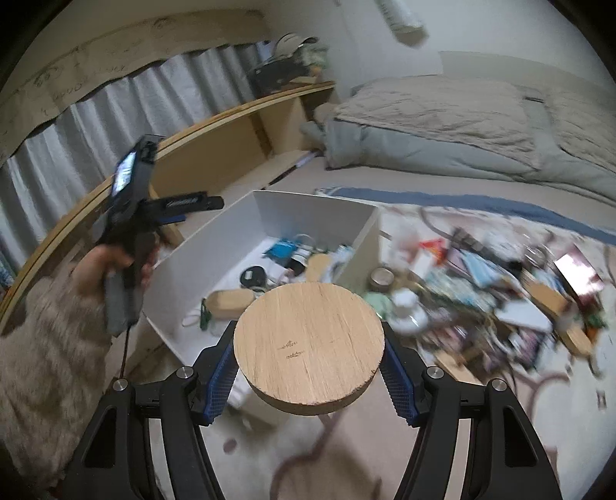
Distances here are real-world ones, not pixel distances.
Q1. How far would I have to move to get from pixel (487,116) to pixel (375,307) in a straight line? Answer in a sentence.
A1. The segment joining pixel (487,116) and pixel (375,307) has a length of 0.700 m.

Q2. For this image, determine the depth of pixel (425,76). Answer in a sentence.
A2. Pixel (425,76) lies at roughly 0.654 m from the camera.

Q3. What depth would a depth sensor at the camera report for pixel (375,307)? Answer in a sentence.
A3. The distance from the camera to pixel (375,307) is 0.320 m.

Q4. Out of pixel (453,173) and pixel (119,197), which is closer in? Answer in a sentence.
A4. Comparing pixel (453,173) and pixel (119,197), the smaller distance from the camera belongs to pixel (119,197).

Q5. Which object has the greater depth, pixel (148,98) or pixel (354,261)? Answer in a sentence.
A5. Seen from the camera, of pixel (148,98) and pixel (354,261) the further one is pixel (148,98).

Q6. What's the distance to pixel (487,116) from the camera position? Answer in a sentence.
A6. Pixel (487,116) has a depth from the camera of 0.467 m.

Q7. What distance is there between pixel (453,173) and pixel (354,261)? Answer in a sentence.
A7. The distance separating pixel (453,173) and pixel (354,261) is roughly 0.534 m.

